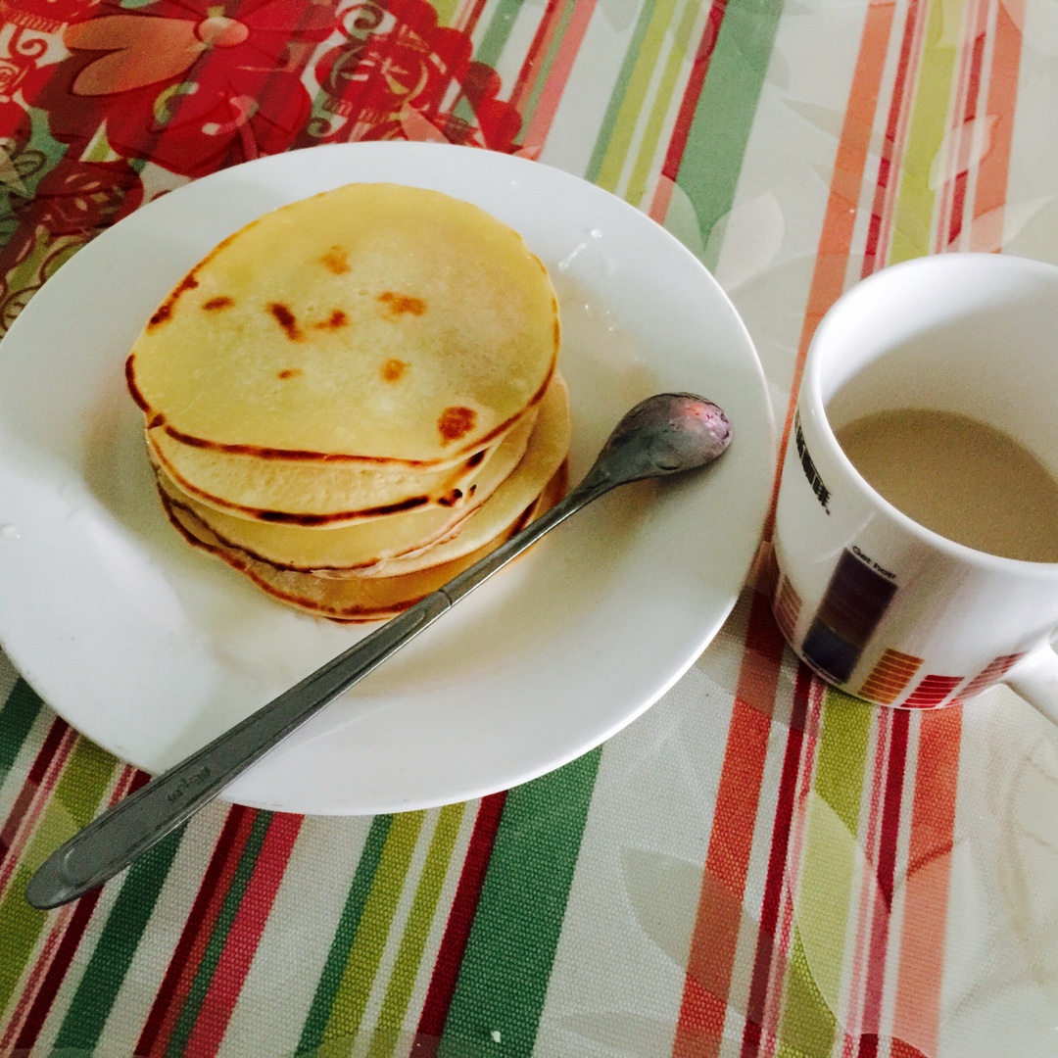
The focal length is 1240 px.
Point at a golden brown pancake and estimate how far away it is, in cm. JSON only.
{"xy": [355, 333], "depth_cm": 33.3}
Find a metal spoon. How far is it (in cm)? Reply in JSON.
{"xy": [253, 738], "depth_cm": 28.5}
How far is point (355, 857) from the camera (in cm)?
30.6
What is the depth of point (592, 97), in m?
0.45
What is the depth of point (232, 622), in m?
0.32
